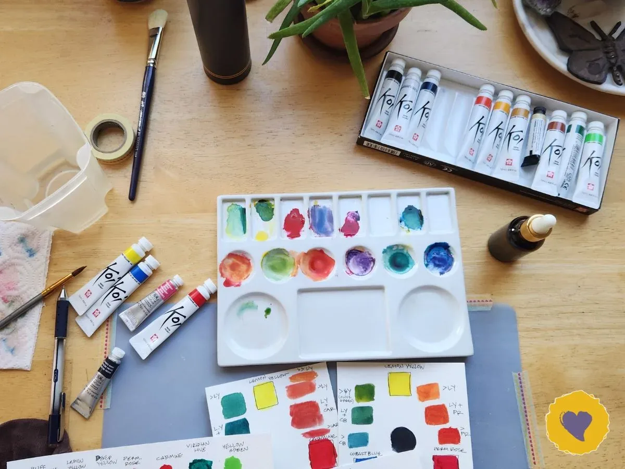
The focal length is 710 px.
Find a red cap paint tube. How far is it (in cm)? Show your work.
Location: (171, 319)
Opposite edges: (136, 350), (213, 283)
Apparent size = √((213 − 136)² + (350 − 283)²) = 102 px
Actual size ≈ 9.5 cm
Depth = focal length × actual size / apparent size = 710 × 9.5 / 102 = 66.1 cm
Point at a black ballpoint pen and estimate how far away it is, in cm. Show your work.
Location: (59, 372)
Opposite edges: (53, 444), (63, 286)
Apparent size = √((63 − 53)² + (444 − 286)²) = 158 px
Actual size ≈ 14.2 cm
Depth = focal length × actual size / apparent size = 710 × 14.2 / 158 = 63.8 cm
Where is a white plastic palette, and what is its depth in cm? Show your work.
Location: (340, 276)
Opposite edges: (219, 280), (462, 274)
Apparent size = √((462 − 219)² + (280 − 274)²) = 243 px
Actual size ≈ 22.7 cm
Depth = focal length × actual size / apparent size = 710 × 22.7 / 243 = 66.3 cm
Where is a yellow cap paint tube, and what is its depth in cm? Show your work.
Location: (513, 140)
Opposite edges: (504, 179), (525, 94)
Apparent size = √((525 − 504)² + (179 − 94)²) = 88 px
Actual size ≈ 8.4 cm
Depth = focal length × actual size / apparent size = 710 × 8.4 / 88 = 67.8 cm
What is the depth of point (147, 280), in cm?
67.3
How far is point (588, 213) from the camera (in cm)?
68.5
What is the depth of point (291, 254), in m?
0.666
